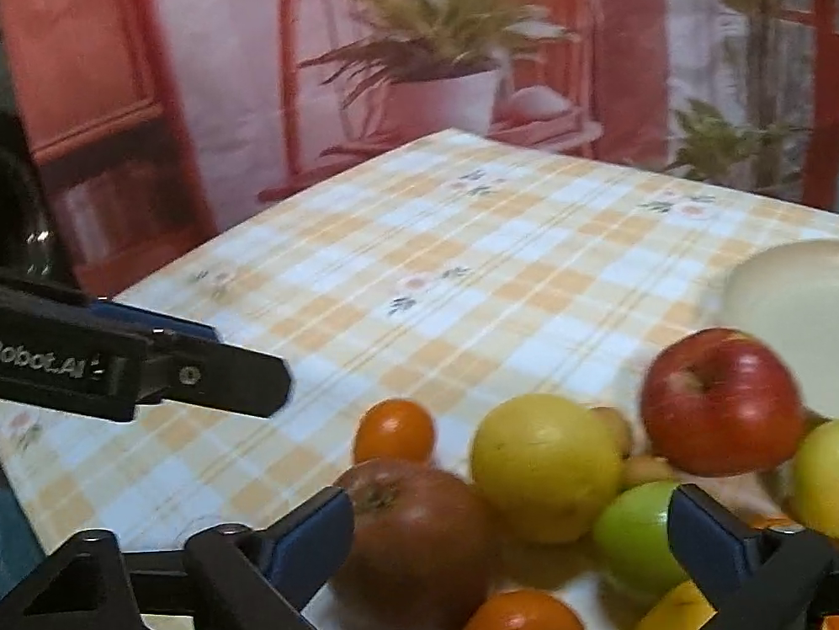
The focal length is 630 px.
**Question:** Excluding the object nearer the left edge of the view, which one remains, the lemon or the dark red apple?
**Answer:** The lemon

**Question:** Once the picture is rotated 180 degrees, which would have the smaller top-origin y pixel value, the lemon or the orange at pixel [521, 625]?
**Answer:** The orange

